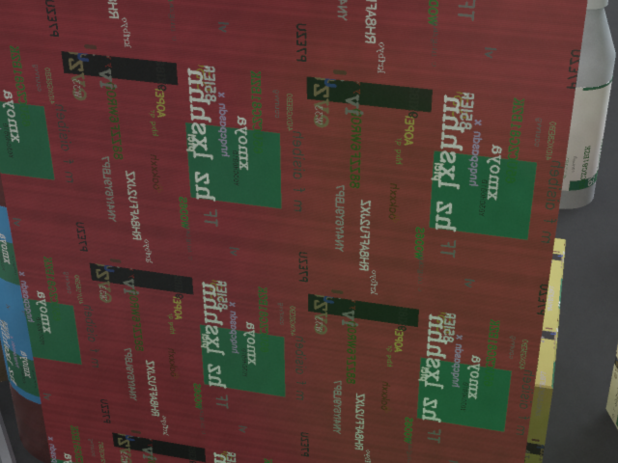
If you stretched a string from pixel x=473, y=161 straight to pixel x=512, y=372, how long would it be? 0.082 meters
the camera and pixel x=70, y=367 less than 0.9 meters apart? Yes
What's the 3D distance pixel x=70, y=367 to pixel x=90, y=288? 0.041 meters
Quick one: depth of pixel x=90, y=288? 0.393 meters
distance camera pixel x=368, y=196 0.344 meters
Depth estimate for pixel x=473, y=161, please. 0.328 meters
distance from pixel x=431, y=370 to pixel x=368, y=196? 0.071 meters
